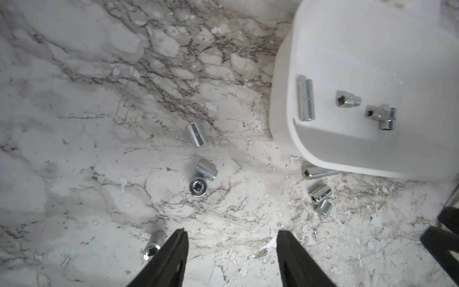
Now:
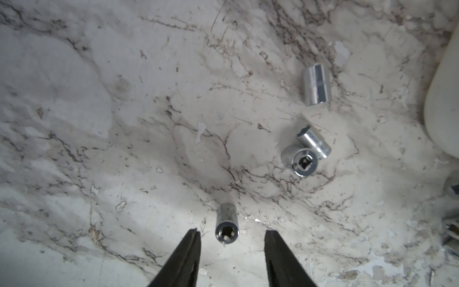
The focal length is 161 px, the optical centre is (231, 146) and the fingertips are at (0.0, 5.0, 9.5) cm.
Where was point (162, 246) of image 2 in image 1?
[110, 283]
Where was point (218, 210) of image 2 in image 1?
[150, 239]
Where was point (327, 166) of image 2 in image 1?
[223, 182]
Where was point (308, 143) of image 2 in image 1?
[201, 172]
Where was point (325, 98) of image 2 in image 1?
[202, 142]
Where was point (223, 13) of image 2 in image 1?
[123, 101]
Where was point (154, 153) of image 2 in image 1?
[88, 211]
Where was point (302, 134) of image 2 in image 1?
[195, 167]
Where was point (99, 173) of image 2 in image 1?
[41, 241]
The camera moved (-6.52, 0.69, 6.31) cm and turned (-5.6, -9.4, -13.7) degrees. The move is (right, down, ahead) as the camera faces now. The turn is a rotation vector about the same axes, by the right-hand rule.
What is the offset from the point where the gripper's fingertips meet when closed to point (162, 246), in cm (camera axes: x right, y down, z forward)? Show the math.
In image 1: (110, 283)
Lens distortion: small
Without the rotation = (110, 283) rotated by (5.6, 9.4, 13.7) degrees = (131, 222)
Disparity in x = 131 − 162 = -31 px
Pixels from centre = 131 − 231 = -100 px
Depth = (focal length × move right − pixels from centre × move ahead) / disparity = (161 × (-6.52) − (-100) × 6.31) / (-31) = (-1049.72 − (-631)) / (-31) = -418.72 / (-31) = 13.5 cm
Right of the camera ≈ -5.8 cm
Down from the camera ≈ 7.9 cm
Offset = (right, down, depth) − fingertips = (-5.8, 7.9, 13.5) − (0.0, 5.0, 9.5) = (-5.8, 2.9, 4.0) cm
Would closing now pinch that exact spot? no
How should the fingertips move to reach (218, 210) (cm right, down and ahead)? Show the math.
In image 1: (150, 239)
Lens distortion: small
Without the rotation = (150, 239) rotated by (5.6, 9.4, 13.7) degrees = (168, 197)
Disparity in x = 168 − 218 = -50 px
Pixels from centre = 168 − 231 = -63 px
Depth = (focal length × move right − pixels from centre × move ahead) / disparity = (161 × (-6.52) − (-63) × 6.31) / (-50) = (-1049.72 − (-397.53)) / (-50) = -652.19 / (-50) = 13.0 cm
Right of the camera ≈ -1.1 cm
Down from the camera ≈ 4.9 cm
Offset = (right, down, depth) − fingertips = (-1.1, 4.9, 13.0) − (0.0, 5.0, 9.5) = (-1.1, -0.1, 3.5) cm
Would closing now pinch that exact spot? no
